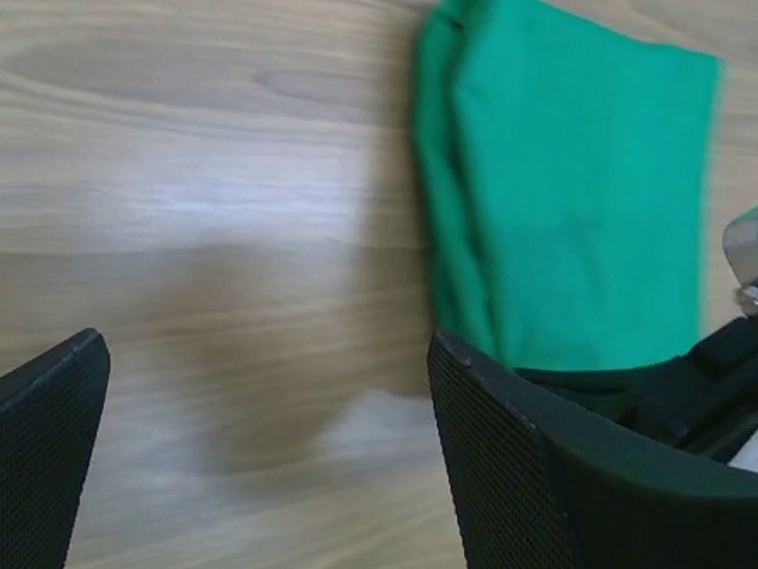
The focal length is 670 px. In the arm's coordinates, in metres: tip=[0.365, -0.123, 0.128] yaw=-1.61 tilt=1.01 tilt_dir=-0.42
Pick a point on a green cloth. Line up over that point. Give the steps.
Green cloth: at (561, 131)
Spot straight below the gripper: (122, 318)
Gap right in the image ≈ 0.230 m
Gap up in the image ≈ 0.091 m
Image right, in the arm's axes = (cos(yaw), sin(yaw)) = (cos(-1.61), sin(-1.61)) = (-0.039, -0.999)
Image up, in the arm's axes = (-sin(yaw), cos(yaw)) = (0.999, -0.039)
Move = gap right * image right + gap up * image up = 0.230 * (-0.039, -0.999) + 0.091 * (0.999, -0.039) = (0.082, -0.233) m
New position = tip + move = (0.365, -0.123) + (0.082, -0.233) = (0.447, -0.356) m
Length of the move = sqrt(0.082^2 + (-0.233)^2) = 0.247 m
Lined up already (within 0.02 m)? 0.247 >= 0.02, so no
